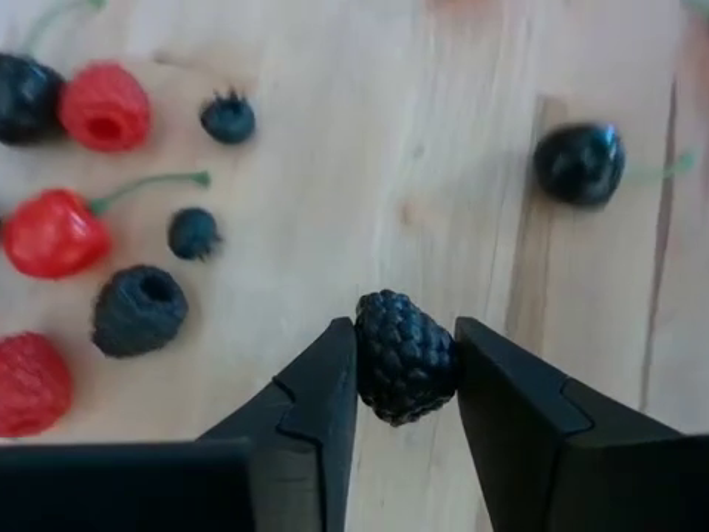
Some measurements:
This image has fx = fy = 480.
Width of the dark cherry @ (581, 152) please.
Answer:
2.4 cm.
